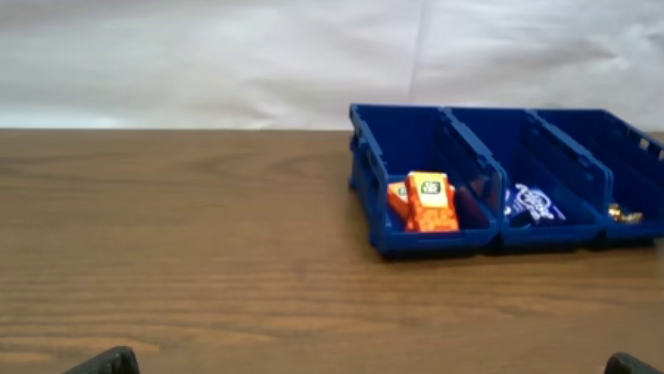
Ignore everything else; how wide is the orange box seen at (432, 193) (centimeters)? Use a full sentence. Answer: The width of the orange box seen at (432, 193) is 3.9 centimeters.
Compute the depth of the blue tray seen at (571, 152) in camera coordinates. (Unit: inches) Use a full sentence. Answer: Measured from the camera, the blue tray seen at (571, 152) is 17.3 inches away.
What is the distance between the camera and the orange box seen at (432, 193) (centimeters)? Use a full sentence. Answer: Measured from the camera, the orange box seen at (432, 193) is 41.3 centimeters away.
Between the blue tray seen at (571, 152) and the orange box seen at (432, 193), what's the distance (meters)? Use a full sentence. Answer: Between the blue tray seen at (571, 152) and the orange box seen at (432, 193), the distance is 0.142 meters.
